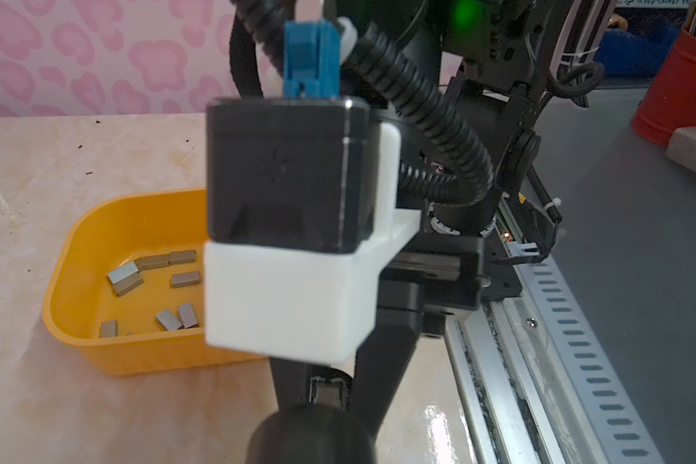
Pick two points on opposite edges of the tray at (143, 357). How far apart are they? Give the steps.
Actual size ≈ 16.8 cm
Edge pixels: (136, 194), (157, 371)
Size in the image = √((157 - 136)² + (371 - 194)²) = 178 px
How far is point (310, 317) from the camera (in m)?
0.077
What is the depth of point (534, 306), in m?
0.385
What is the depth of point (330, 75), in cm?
8.5
